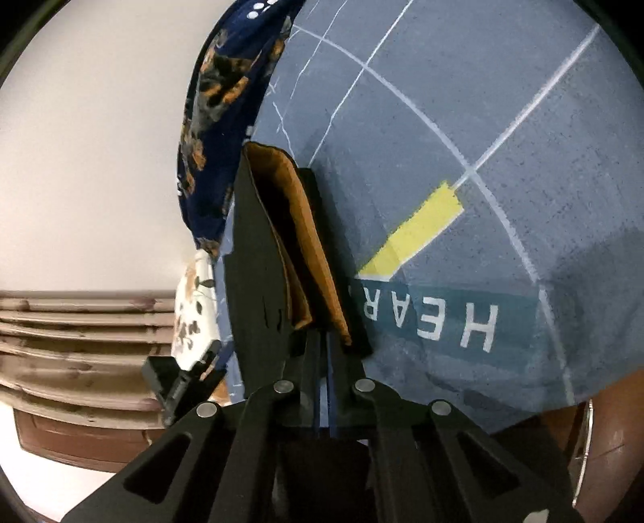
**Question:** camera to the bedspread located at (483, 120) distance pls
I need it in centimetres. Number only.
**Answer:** 7.2

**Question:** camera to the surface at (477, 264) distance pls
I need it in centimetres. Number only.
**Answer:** 8.2

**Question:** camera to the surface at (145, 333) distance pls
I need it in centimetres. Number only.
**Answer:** 101.3

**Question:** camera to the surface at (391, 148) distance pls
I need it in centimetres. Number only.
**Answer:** 12.1

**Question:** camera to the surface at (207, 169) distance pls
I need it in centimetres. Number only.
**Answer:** 47.0

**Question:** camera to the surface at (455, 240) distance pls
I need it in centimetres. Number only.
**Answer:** 9.2

